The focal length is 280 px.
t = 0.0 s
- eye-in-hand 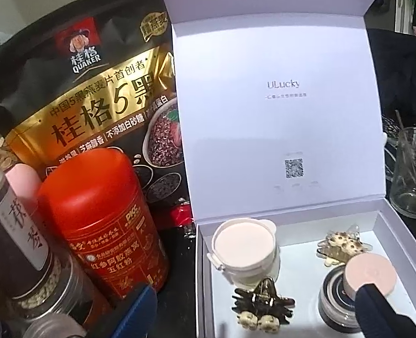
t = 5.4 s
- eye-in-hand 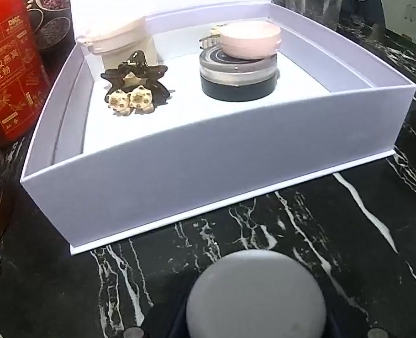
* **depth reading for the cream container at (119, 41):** 8.4 inches
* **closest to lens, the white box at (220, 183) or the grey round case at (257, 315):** the grey round case
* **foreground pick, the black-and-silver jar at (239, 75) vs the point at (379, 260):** the point at (379, 260)
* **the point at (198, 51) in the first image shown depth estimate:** 11.2 inches
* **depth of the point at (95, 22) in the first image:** 9.5 inches
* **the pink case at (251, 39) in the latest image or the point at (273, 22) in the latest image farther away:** the point at (273, 22) in the latest image
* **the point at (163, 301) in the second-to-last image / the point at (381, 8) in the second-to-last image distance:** 95.6 inches
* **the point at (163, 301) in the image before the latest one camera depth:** 11.2 inches
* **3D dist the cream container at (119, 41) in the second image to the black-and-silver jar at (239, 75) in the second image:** 4.2 inches
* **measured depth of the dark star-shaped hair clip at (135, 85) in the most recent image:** 8.7 inches
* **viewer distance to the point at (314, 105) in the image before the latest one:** 10.9 inches
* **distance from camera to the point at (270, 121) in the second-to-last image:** 11.1 inches
